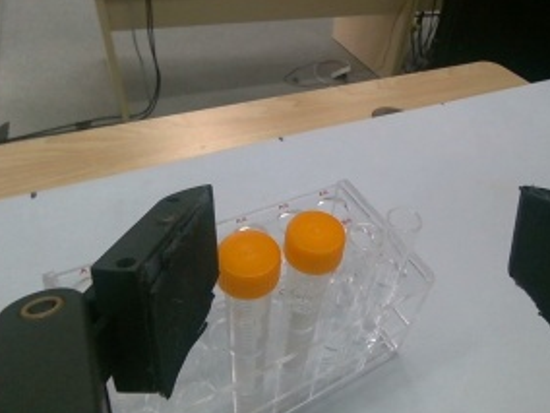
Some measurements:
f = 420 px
Seen from the camera, point 97,336 lies at a depth of 0.066 m.
Comparing point 351,4 and point 345,381, the more distant object is point 351,4.
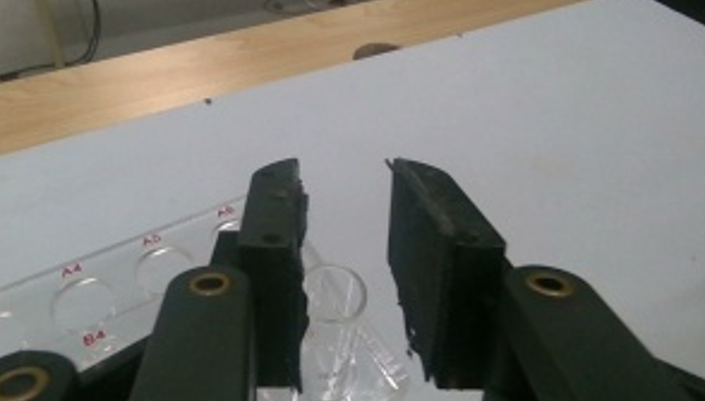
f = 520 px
Seen from the camera, point 29,246 lies at a depth of 0.226 m.
Comparing point 430,289 and point 487,171, the more distant object is point 487,171.
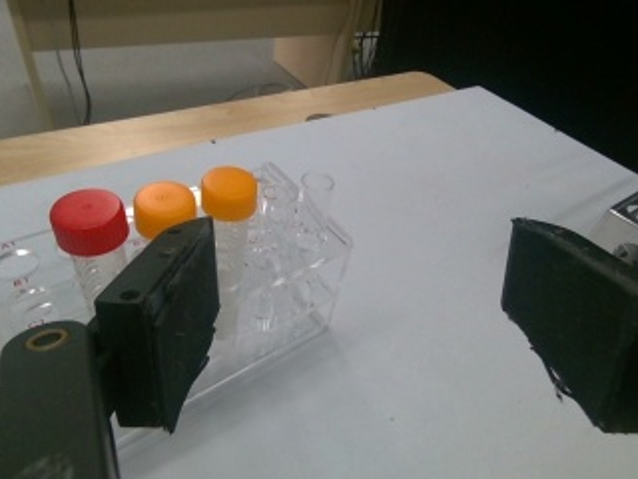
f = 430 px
Seen from the camera, the red-capped tube located at 90,222 lies at a depth of 0.127 m.
Comparing point 591,110 and point 148,56, the more distant object is point 148,56.
